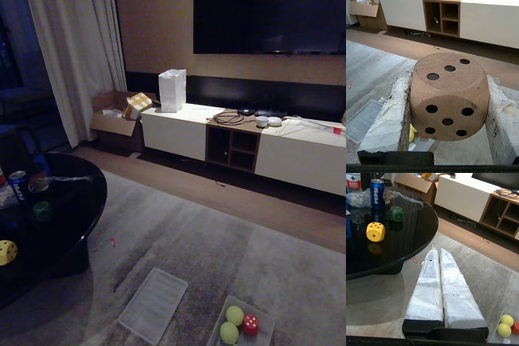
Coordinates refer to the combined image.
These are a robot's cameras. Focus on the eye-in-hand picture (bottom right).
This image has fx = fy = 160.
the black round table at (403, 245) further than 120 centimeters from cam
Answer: no
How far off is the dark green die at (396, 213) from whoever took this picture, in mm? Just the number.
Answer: 627
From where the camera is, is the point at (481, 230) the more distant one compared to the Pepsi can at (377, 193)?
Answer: yes
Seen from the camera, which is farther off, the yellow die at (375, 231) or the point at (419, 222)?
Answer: point at (419, 222)
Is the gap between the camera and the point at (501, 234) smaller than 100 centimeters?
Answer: no
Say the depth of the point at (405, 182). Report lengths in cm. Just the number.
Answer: 193
